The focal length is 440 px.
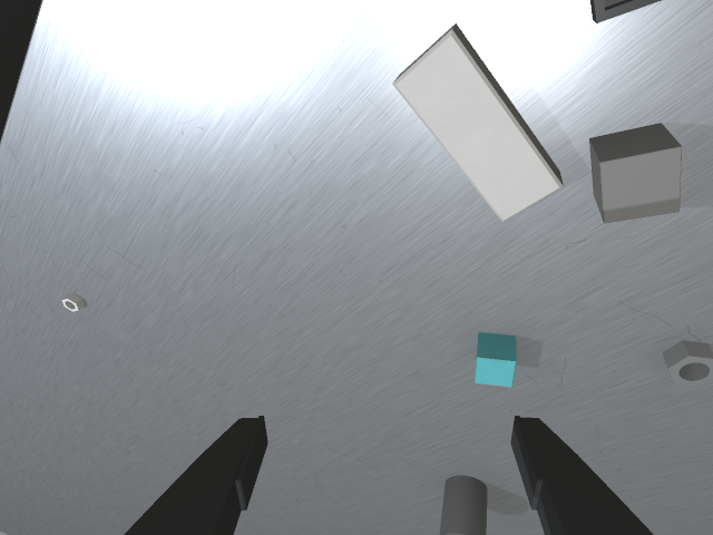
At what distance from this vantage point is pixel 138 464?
22.19 inches

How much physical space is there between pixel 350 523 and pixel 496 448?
9.57 inches

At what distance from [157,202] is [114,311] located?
0.448 feet

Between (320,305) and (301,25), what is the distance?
0.181m

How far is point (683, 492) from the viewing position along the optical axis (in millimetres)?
344

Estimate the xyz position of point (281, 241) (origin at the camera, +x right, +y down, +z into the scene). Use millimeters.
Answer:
(-49, -17, 301)

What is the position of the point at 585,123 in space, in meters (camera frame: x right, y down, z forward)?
(0.111, -0.070, 0.207)

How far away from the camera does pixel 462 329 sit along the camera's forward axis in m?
0.304

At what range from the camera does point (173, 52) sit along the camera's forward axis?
0.803 ft

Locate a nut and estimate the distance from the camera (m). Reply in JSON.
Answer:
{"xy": [691, 371], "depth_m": 0.266}

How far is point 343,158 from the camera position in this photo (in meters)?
0.253

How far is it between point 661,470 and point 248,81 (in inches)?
16.09

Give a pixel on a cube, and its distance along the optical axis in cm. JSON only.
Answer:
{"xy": [496, 359], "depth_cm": 27.9}

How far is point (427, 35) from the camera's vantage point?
0.205 m

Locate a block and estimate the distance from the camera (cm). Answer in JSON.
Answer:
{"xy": [478, 125], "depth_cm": 20.0}

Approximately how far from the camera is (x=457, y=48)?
0.606 ft

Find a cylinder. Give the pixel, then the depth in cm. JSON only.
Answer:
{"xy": [464, 506], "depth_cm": 38.5}

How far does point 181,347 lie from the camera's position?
1.310ft
